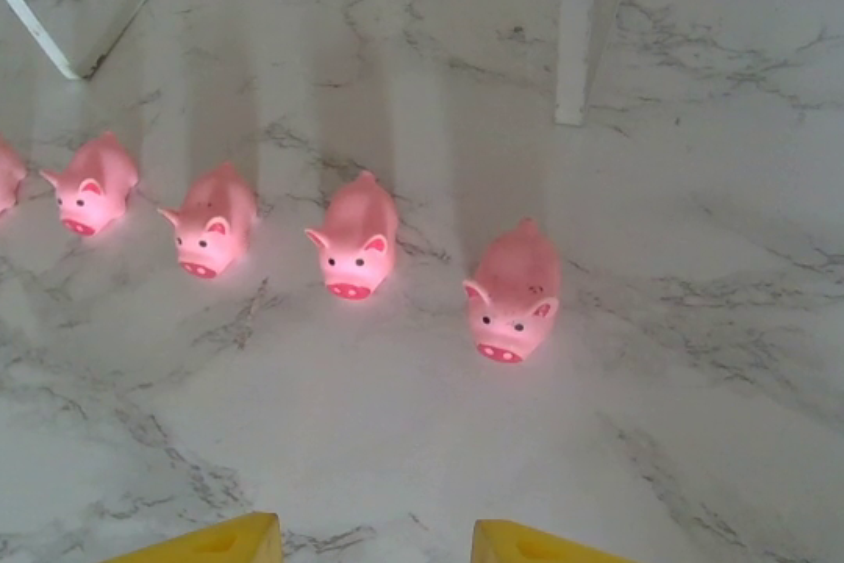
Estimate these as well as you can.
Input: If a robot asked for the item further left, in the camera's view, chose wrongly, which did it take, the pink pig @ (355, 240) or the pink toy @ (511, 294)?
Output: the pink toy
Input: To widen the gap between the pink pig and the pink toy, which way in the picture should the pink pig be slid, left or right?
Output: left
